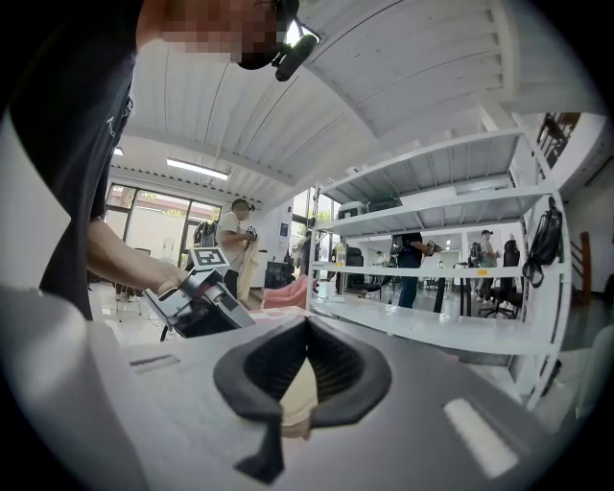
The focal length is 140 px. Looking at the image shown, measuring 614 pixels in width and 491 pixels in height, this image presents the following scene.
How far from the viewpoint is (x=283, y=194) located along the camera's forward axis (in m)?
3.642

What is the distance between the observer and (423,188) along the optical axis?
1308 millimetres

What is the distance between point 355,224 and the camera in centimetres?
135.6

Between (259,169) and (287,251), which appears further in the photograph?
(287,251)

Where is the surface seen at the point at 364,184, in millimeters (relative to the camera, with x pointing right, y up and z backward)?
(607, 646, -1452)

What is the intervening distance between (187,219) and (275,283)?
3.538 meters

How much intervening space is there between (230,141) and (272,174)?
1.080 metres

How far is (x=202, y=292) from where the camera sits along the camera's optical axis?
0.201 m

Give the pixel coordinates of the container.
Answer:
(297, 397)

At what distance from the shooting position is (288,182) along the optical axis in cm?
315.0

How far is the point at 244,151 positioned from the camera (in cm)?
231.1

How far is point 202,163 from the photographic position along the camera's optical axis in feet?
8.469

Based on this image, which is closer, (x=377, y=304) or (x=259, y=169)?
(x=377, y=304)

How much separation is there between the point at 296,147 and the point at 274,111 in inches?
30.01

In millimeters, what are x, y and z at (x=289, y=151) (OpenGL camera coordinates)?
(-345, 1684, -2378)

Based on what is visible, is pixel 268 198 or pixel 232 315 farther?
pixel 268 198

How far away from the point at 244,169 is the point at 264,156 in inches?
18.64

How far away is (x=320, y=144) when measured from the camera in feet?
7.064
